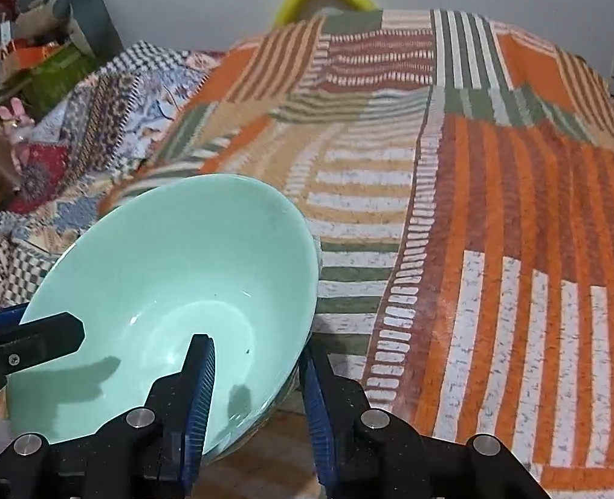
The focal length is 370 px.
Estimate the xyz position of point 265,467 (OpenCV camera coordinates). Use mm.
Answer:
(-17, 105, 159)

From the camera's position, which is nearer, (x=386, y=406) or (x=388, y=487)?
(x=388, y=487)

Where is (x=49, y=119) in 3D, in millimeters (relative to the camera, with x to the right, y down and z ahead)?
(-620, -332, 722)

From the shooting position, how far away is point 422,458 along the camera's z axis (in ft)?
0.215

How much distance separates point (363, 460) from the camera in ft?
0.228

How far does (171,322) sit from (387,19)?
0.609 m

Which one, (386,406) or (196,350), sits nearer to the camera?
(196,350)

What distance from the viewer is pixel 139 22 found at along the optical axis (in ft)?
4.145

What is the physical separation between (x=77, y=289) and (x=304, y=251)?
12.0 cm

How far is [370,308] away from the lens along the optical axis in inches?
7.98

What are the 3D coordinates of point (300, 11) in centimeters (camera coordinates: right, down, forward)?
(0.7, -87.9, 118.3)

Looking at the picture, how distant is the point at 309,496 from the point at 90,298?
5.74 inches

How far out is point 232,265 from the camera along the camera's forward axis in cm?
17.4

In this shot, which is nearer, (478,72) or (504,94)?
(504,94)

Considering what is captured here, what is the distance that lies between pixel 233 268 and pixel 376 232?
0.107 m

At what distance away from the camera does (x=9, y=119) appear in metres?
0.698

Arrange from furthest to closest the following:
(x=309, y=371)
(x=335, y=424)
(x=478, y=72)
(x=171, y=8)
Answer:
(x=171, y=8)
(x=478, y=72)
(x=309, y=371)
(x=335, y=424)

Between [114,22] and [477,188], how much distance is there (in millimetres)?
1686

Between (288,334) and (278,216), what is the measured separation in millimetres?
47

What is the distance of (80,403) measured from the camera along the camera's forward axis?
0.137 m

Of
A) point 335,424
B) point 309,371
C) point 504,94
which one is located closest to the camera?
point 335,424

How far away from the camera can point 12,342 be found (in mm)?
109

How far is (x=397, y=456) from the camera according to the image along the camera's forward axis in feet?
0.218
